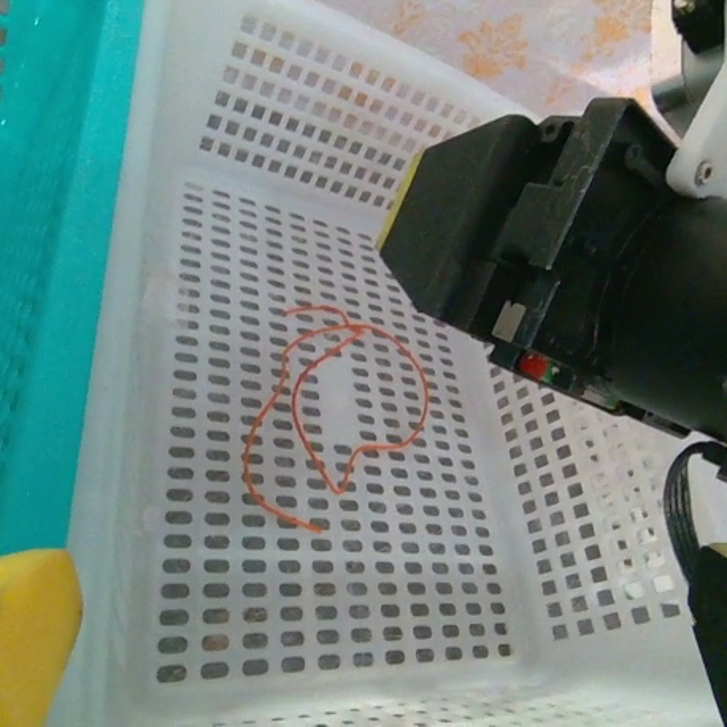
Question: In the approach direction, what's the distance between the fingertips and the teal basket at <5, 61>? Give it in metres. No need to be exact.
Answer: Approximately 0.24 m

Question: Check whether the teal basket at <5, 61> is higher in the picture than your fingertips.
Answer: Yes

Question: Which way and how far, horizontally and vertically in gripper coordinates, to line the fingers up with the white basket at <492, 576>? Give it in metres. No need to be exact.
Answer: 0.06 m to the right, 0.17 m down

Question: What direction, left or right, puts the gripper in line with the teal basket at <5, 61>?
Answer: Left

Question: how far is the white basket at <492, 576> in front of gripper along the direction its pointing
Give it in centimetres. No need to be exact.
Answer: Approximately 17 cm

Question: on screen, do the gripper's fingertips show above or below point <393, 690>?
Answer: Above

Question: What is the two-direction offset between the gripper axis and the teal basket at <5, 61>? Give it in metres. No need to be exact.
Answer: 0.17 m to the left, 0.07 m up

